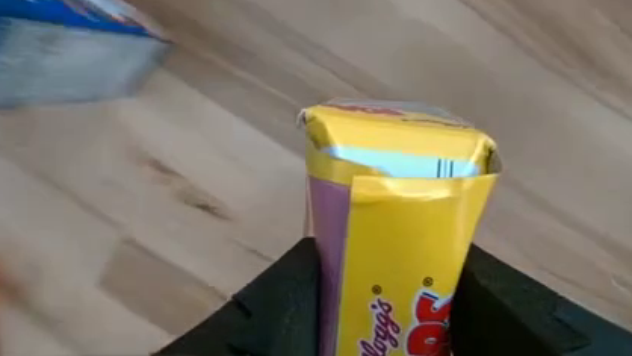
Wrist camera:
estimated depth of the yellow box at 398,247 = 0.083 m
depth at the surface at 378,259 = 0.084 m
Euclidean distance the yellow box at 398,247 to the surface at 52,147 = 0.257 m
